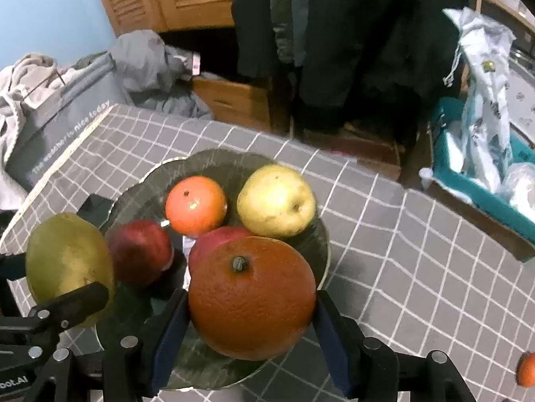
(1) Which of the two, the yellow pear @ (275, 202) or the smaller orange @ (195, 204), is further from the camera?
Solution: the smaller orange
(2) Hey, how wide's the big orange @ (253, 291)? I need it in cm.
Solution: 5.5cm
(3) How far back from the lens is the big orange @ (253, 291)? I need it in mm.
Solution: 93mm
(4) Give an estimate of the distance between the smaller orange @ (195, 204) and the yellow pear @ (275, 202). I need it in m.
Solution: 0.091m
